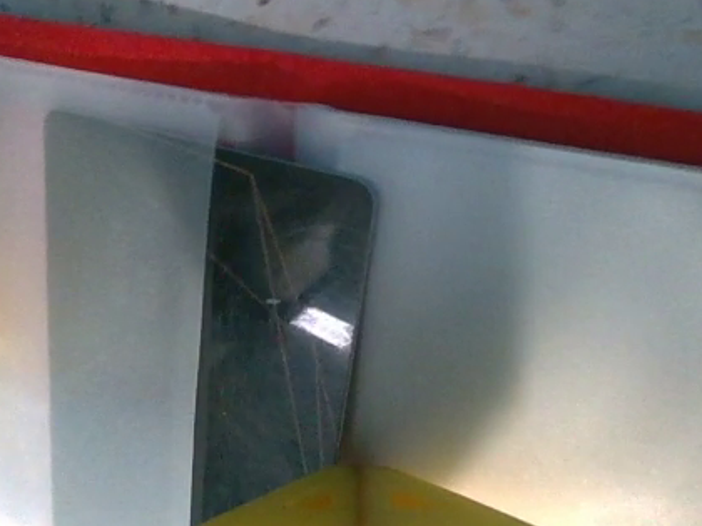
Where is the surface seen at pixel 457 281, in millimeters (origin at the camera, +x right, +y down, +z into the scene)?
(14, 2, 86)

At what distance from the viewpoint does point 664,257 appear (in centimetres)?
7.6

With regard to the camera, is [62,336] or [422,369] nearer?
[422,369]

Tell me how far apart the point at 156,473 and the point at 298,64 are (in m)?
0.076

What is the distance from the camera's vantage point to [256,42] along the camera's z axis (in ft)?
0.300

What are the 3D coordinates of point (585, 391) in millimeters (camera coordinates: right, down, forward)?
(30, 16, 84)

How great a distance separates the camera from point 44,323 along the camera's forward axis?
0.119m

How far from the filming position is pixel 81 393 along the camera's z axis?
120 millimetres

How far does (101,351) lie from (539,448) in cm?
7.5

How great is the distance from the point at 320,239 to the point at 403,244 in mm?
12

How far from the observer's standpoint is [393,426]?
3.76 inches

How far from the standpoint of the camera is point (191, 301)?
104 mm

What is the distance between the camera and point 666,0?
0.234 feet

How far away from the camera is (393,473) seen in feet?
0.285

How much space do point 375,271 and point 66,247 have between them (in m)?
0.057

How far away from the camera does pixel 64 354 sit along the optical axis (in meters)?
0.119

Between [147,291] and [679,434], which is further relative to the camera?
[147,291]

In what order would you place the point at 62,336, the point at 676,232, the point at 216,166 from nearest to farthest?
the point at 676,232
the point at 216,166
the point at 62,336

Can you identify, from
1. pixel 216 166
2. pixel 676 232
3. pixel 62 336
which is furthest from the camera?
pixel 62 336

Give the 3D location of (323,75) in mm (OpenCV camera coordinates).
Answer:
(-4, -25, 88)

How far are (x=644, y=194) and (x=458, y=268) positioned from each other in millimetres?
24

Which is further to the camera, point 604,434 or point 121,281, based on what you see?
point 121,281
